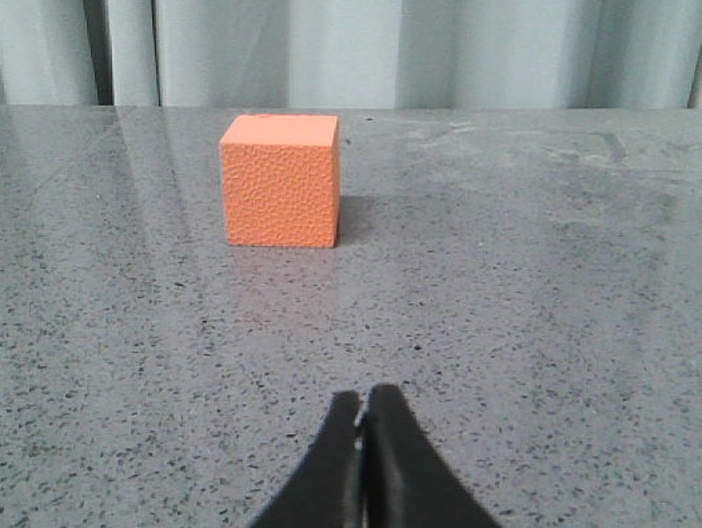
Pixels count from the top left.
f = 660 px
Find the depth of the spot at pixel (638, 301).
Close to 317 mm.
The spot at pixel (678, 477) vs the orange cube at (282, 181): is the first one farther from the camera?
No.
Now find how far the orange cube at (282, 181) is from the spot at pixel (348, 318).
Straight line: 92 mm.
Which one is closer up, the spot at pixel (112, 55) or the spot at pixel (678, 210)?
The spot at pixel (678, 210) is nearer.
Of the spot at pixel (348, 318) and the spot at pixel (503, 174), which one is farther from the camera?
Looks like the spot at pixel (503, 174).
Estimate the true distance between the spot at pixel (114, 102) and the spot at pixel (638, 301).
528 mm
